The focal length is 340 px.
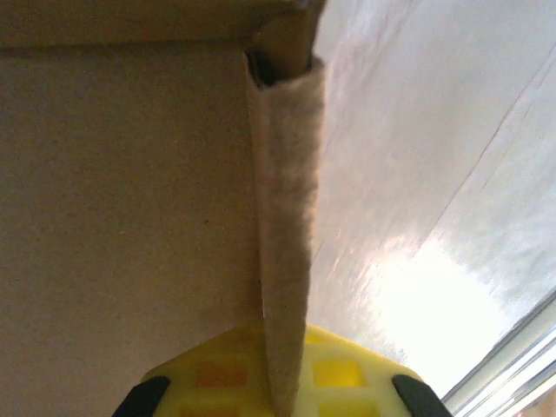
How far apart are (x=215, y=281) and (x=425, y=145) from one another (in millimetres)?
66

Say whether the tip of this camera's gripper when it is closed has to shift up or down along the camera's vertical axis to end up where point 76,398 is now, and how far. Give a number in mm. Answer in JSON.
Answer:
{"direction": "down", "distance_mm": 28}

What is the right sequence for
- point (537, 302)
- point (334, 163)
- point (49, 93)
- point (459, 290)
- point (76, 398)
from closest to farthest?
point (49, 93) < point (334, 163) < point (76, 398) < point (459, 290) < point (537, 302)

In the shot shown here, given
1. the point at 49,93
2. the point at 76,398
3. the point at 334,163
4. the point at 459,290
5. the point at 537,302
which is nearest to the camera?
the point at 49,93

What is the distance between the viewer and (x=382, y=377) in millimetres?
62

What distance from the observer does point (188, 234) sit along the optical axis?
0.263ft

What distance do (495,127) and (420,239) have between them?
0.040m

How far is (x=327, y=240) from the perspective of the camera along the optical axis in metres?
0.102

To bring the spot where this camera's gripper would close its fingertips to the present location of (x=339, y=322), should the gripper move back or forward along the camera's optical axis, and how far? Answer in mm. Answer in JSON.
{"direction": "forward", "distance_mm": 39}

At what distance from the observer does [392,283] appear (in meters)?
0.124

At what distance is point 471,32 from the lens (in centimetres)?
7.4

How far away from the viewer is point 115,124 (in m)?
0.064

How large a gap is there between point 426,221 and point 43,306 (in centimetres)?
11.1

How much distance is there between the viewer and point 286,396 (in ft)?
0.181

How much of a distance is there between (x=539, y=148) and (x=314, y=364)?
9.2cm

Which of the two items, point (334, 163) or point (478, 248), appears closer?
point (334, 163)

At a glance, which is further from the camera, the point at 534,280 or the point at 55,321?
the point at 534,280

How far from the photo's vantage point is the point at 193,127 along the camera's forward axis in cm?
6.7

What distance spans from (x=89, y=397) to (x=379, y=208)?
0.374 ft

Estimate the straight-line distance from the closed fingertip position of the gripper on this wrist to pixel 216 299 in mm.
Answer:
20

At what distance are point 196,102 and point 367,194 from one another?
0.053 meters

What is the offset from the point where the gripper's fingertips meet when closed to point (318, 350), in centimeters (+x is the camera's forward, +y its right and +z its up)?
(-2.0, 0.8, 0.5)

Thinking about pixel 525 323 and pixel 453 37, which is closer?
pixel 453 37

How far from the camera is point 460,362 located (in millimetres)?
188

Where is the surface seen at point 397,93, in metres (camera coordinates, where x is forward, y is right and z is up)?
(0.078, 0.028, 0.027)

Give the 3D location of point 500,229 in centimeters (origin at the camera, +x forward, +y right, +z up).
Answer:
(12.1, 8.1, -0.7)

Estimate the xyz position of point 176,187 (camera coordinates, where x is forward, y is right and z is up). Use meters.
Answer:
(0.073, -0.021, 0.005)
